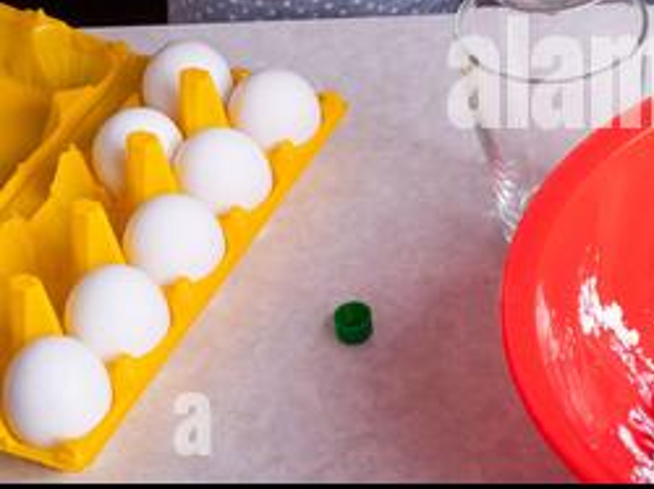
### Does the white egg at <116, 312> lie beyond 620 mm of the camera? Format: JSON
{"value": true}

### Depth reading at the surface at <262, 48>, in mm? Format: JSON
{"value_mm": 1120}

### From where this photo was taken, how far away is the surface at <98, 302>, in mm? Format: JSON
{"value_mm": 938}

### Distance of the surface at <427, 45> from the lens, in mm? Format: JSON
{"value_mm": 1114}

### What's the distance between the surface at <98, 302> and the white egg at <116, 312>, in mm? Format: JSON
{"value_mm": 8}

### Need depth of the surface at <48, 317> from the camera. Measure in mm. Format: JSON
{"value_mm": 937}

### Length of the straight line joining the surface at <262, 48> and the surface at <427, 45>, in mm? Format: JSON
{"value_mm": 79}

